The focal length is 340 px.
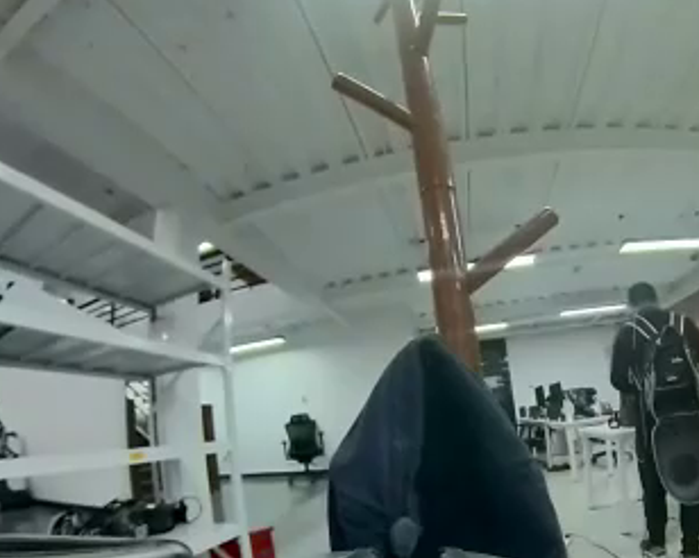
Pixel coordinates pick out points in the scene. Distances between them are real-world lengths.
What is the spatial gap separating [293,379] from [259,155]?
329.2 cm

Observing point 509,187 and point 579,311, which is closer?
point 509,187

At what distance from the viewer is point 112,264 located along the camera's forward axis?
57.31 inches

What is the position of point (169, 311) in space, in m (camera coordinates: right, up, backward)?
(-1.069, -0.149, -1.968)

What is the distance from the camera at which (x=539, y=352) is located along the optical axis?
4.00 m

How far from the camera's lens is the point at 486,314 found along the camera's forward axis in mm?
4277

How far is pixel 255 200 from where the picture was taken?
9.029 feet

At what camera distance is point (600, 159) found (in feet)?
7.66

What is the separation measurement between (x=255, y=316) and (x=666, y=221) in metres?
5.12

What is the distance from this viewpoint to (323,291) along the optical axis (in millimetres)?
4489

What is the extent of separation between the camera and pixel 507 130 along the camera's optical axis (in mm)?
2269

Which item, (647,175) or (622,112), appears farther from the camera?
(647,175)

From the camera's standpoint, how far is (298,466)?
4.47 metres

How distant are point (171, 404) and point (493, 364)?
385.9 centimetres

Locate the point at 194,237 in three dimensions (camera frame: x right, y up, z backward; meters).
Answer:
(-1.069, 0.323, -2.395)

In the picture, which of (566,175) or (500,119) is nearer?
(500,119)

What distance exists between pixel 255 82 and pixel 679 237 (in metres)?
4.02

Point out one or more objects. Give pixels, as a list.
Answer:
- cap (432, 470)
